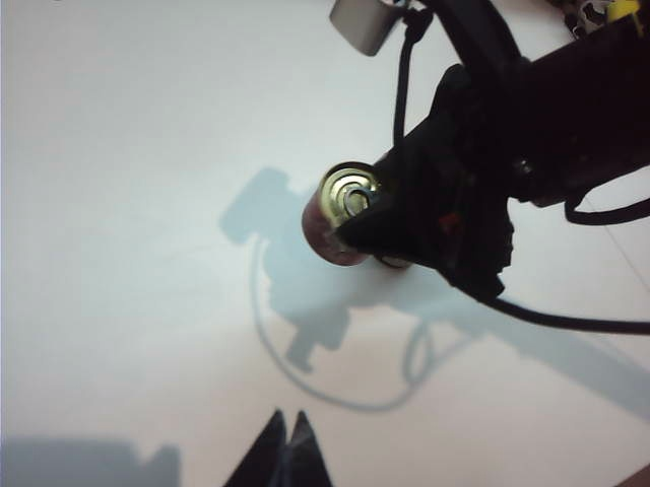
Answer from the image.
Q1. How far does the held can at (339, 207) lie from the point of view of this shot (inches)?
A1. The held can at (339, 207) sits about 10.1 in away.

Q2. quick q: the surface at (588, 56) farther from cam than the surface at (248, 38)?
A2. No.

Q3. Compare the depth of the surface at (119, 320) and the surface at (498, 95). Which is farther?
A3. My answer is the surface at (119, 320).

Q4. Please compare the surface at (530, 125) and the surface at (156, 143) and say which is nearer to the camera.
A4. That would be the surface at (530, 125).

